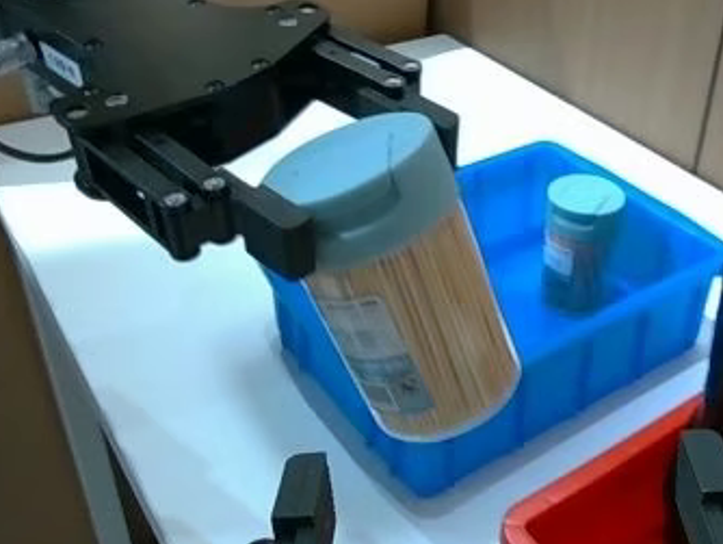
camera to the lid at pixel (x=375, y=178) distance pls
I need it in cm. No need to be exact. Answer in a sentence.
The lid at pixel (x=375, y=178) appears at a camera distance of 20 cm.

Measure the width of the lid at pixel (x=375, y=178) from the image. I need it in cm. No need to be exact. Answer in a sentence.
The lid at pixel (x=375, y=178) has a width of 4 cm.

